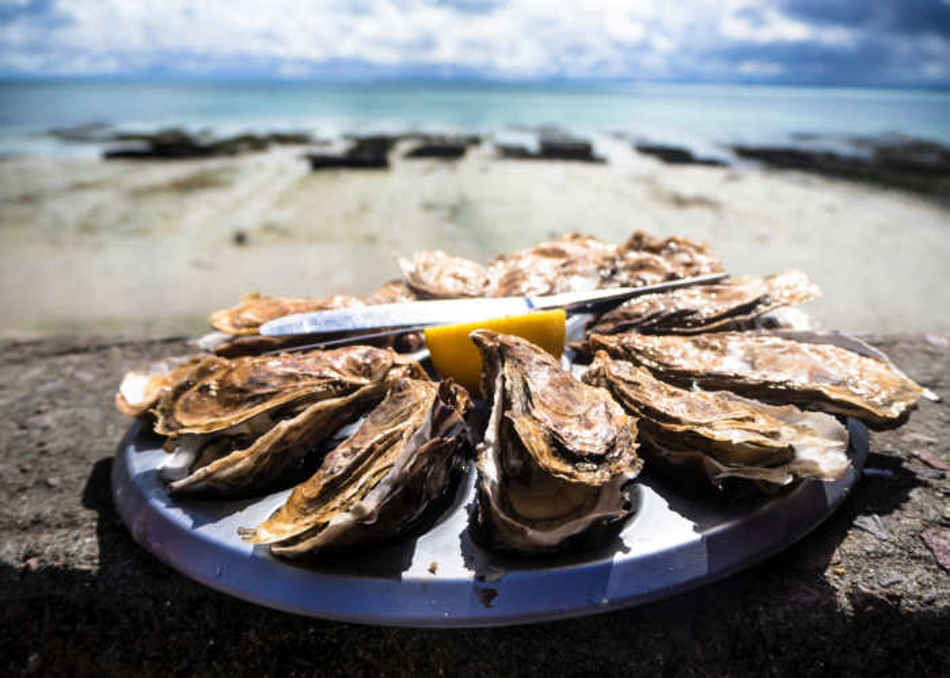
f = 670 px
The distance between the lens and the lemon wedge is 0.26 m.
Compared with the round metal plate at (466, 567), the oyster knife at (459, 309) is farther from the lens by 0.09 m.
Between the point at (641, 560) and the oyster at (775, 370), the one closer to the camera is the point at (641, 560).
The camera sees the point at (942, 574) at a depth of 0.22 m.
